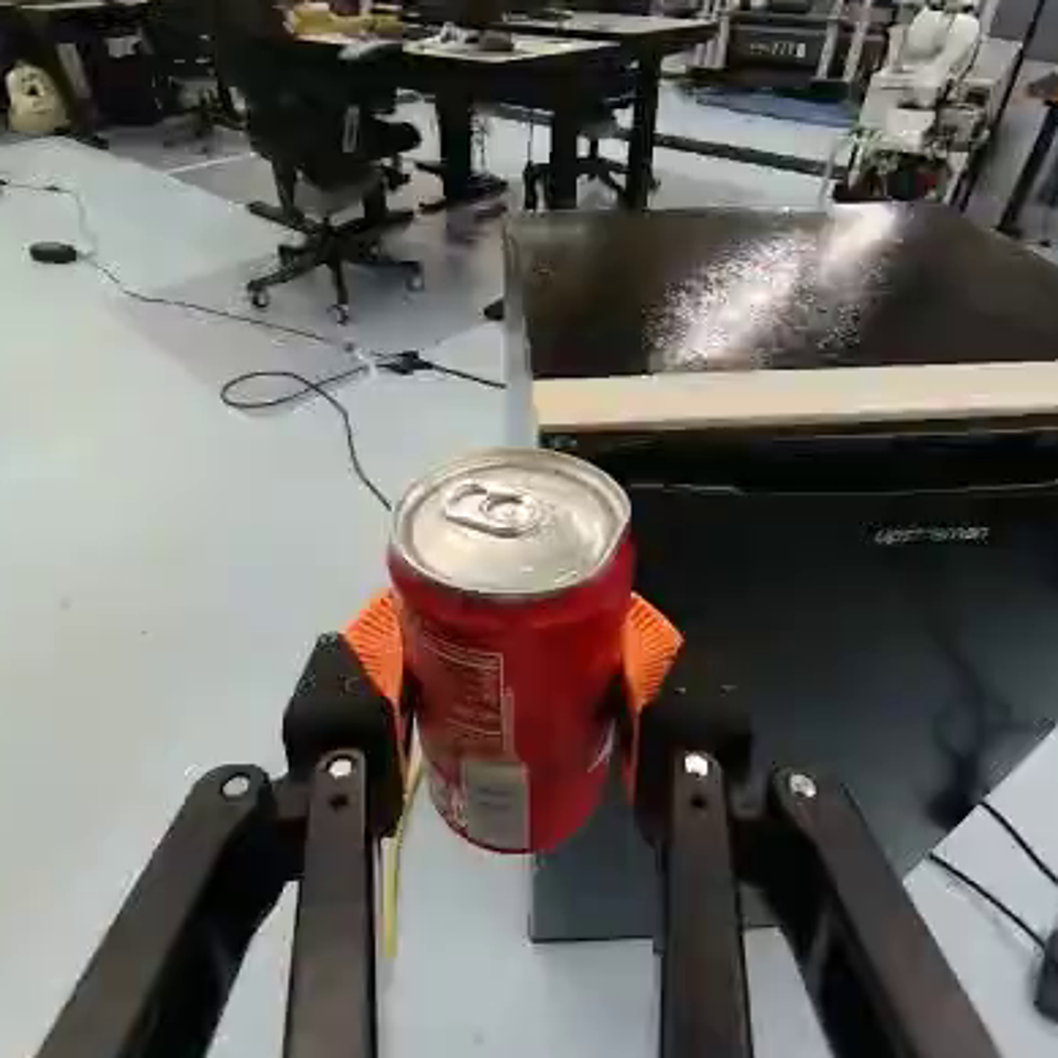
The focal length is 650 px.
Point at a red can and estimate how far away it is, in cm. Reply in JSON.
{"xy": [509, 558], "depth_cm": 13.6}
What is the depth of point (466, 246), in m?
2.824
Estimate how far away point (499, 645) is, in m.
0.135
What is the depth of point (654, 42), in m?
1.841
